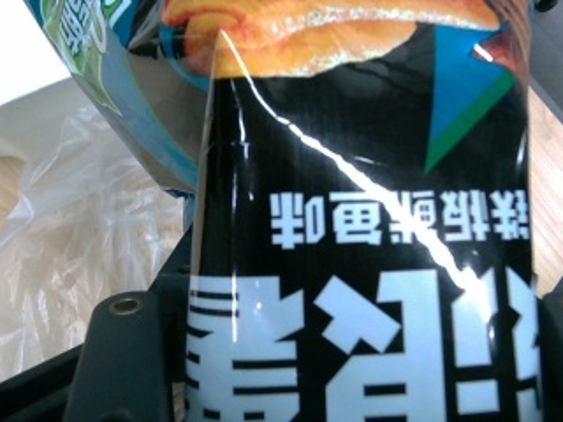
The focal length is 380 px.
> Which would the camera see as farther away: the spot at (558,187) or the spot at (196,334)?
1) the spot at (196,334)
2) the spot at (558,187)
2)
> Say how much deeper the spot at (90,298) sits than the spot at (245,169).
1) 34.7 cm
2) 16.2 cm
2)
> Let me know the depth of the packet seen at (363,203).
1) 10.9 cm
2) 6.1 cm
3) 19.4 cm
2)
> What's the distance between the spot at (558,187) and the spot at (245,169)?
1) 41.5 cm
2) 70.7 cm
1)
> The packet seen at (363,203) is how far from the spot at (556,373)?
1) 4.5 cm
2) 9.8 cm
1)
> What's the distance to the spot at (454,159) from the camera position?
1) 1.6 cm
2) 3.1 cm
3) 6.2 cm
3)
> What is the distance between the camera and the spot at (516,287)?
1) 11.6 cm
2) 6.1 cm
2)
